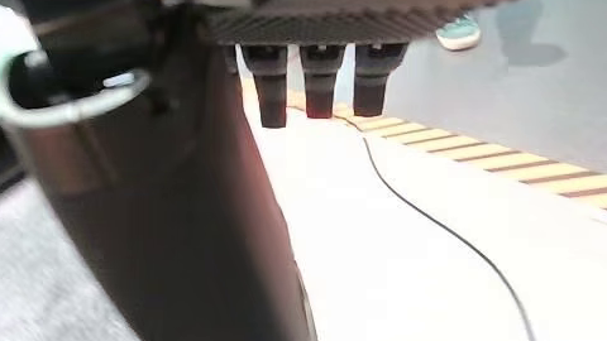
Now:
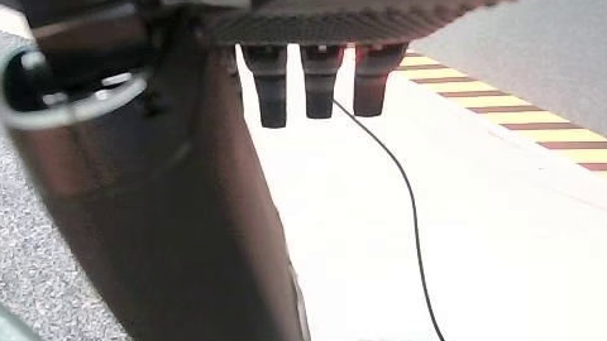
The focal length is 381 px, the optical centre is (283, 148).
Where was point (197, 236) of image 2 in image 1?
on the gripper
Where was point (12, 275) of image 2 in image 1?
out of view
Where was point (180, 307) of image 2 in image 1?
on the gripper
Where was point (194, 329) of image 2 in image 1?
on the gripper
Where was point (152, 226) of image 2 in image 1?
on the gripper
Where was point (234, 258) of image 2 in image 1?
on the gripper
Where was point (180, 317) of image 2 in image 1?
on the gripper
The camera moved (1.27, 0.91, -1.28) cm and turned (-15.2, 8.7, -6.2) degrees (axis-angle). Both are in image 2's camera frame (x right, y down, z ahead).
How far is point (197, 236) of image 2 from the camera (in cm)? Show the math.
Match in image 1: it moves with the camera, so can't triangulate
Estimated depth ~ 6.4 cm
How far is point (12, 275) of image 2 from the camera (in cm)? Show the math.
Match in image 1: out of view, so can't triangulate
Estimated depth ~ 46.8 cm
